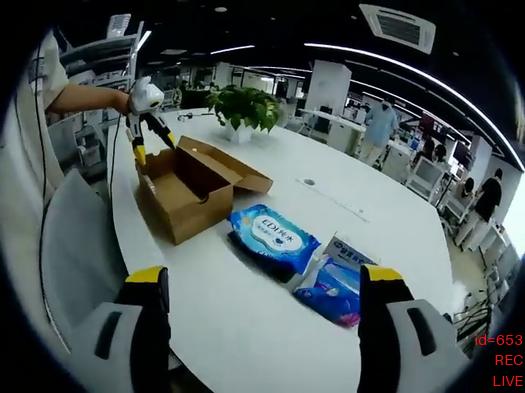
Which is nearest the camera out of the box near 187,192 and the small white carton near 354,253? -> small white carton
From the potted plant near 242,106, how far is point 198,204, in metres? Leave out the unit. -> 0.570
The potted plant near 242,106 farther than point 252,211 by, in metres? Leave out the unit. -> 0.329
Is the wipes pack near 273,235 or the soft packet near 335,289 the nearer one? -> soft packet
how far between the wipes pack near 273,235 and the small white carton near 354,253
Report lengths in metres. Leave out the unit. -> 0.169
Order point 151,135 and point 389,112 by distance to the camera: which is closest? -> point 151,135
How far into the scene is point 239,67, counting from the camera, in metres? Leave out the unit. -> 5.195
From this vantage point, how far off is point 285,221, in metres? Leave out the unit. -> 0.370
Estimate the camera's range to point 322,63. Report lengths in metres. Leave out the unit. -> 4.200
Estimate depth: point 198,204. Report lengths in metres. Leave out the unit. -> 0.308
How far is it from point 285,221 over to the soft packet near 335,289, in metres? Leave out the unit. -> 0.182
